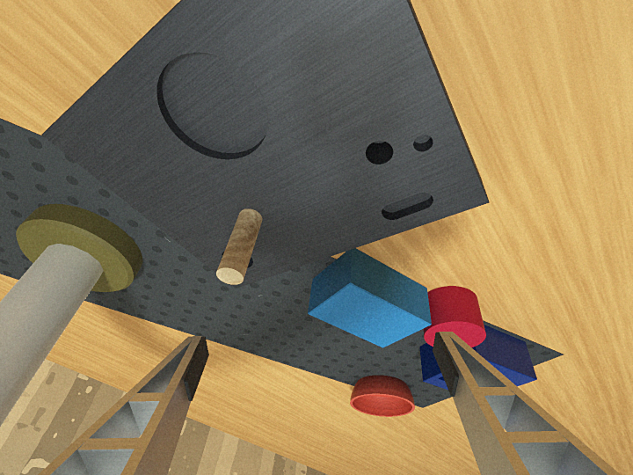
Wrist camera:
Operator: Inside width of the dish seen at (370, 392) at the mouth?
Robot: 72 millimeters
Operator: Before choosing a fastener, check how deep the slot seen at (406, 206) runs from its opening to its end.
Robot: 7 millimeters
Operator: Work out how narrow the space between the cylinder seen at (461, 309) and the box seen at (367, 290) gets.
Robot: 6 millimeters
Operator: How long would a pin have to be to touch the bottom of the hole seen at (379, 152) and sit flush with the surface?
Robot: 21 millimeters
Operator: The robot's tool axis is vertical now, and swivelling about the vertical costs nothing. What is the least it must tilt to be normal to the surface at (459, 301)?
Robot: 90 deg
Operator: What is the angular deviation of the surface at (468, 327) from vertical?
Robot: 89 deg
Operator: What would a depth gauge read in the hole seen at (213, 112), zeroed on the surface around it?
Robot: 6 millimeters
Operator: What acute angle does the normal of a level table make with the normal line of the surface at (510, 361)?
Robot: 90 deg
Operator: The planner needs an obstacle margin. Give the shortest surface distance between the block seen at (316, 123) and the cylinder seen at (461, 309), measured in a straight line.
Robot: 94 millimeters
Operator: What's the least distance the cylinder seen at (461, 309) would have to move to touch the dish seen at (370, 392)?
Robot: 136 millimeters
